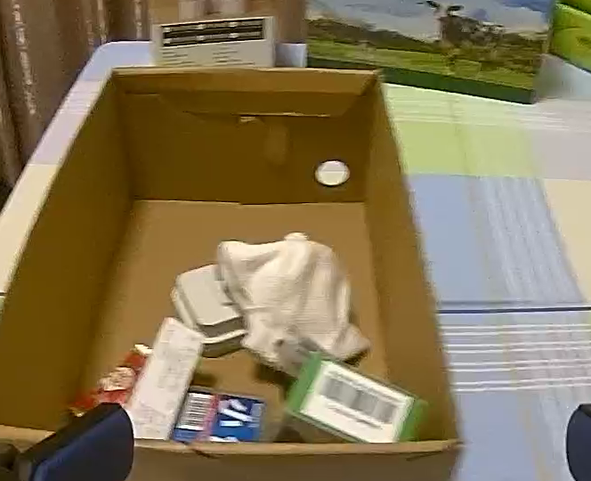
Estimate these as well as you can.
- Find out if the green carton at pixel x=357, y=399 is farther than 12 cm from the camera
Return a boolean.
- True
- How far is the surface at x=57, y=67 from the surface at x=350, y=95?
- Roughly 141.9 cm.
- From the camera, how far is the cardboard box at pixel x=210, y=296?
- Roughly 45.5 cm.
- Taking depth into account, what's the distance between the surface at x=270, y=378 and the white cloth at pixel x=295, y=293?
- Roughly 6.2 cm.
